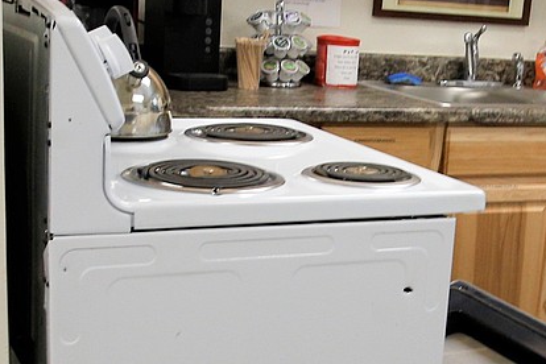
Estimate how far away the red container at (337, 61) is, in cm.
333.4
